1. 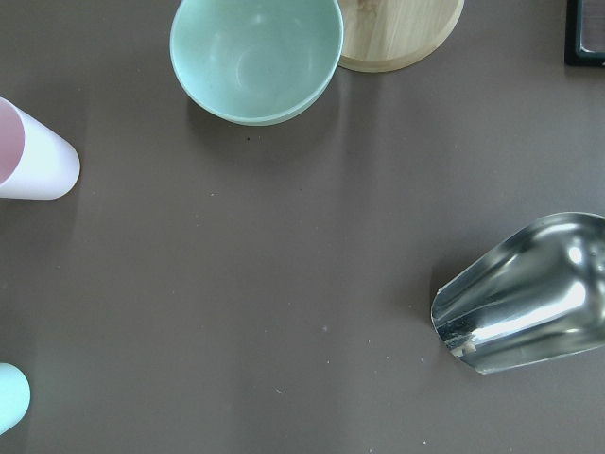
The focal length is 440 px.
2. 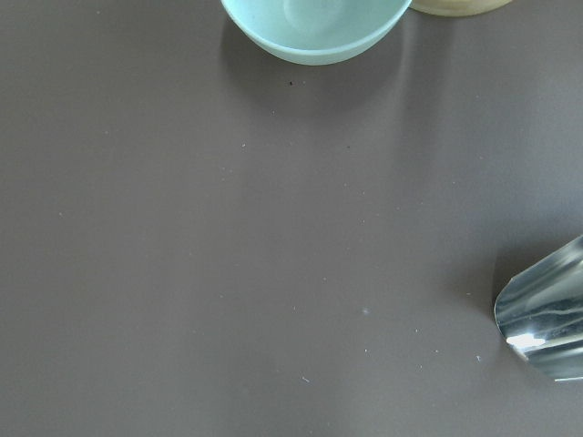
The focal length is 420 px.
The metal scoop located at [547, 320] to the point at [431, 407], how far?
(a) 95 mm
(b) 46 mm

(a) 95 mm

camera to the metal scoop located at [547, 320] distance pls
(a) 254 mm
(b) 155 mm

(a) 254 mm

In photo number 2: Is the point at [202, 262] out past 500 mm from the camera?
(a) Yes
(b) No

(b) No

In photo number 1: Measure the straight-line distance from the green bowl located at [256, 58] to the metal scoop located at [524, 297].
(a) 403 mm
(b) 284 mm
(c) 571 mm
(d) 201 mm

(b) 284 mm

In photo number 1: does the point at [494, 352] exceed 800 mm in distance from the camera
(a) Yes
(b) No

(b) No

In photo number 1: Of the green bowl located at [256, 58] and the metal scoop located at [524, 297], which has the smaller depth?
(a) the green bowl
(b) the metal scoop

(b) the metal scoop

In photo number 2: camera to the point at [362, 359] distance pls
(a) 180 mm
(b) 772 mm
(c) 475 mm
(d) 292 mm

(d) 292 mm

